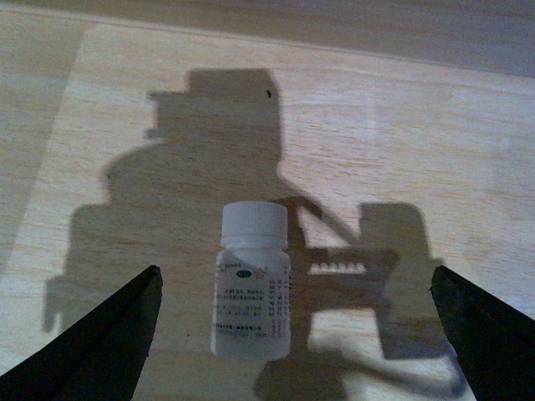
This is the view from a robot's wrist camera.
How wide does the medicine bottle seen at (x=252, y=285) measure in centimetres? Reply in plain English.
About 2.8 centimetres, judging by the image.
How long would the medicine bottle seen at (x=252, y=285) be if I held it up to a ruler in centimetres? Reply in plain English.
It's 5.5 centimetres long.
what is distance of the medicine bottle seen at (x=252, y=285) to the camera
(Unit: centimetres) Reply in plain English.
Roughly 11.6 centimetres from the viewpoint.
